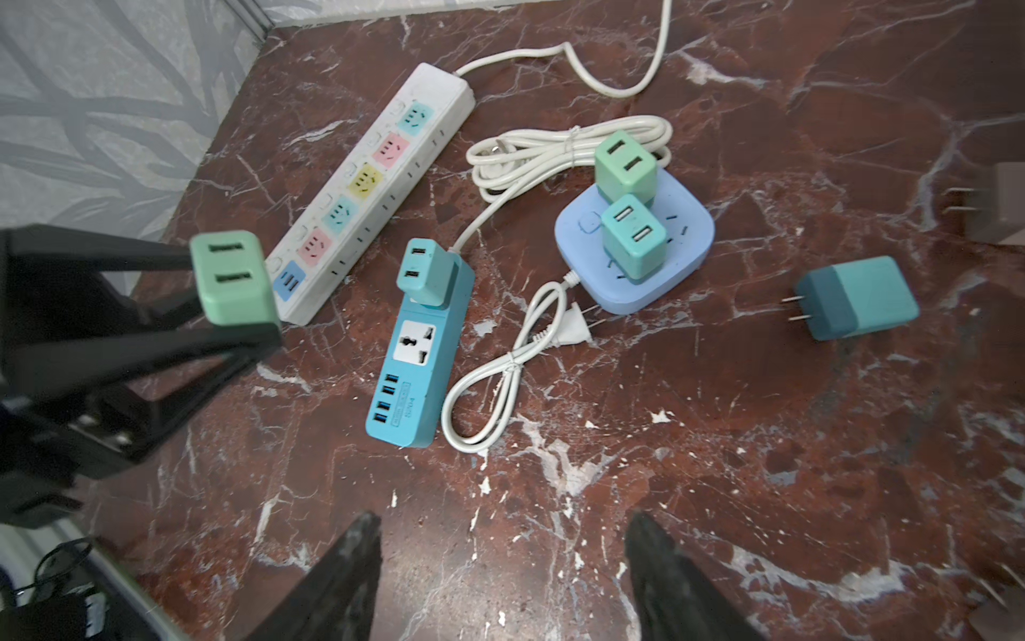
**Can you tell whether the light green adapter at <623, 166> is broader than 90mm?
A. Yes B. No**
B

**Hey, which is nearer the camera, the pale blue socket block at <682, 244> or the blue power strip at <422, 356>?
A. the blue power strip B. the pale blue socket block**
B

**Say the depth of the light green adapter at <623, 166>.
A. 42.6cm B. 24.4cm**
B

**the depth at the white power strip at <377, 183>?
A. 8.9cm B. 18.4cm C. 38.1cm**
C

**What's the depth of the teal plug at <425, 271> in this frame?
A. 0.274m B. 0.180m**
A

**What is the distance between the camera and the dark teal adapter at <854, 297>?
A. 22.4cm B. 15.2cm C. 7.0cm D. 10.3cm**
A

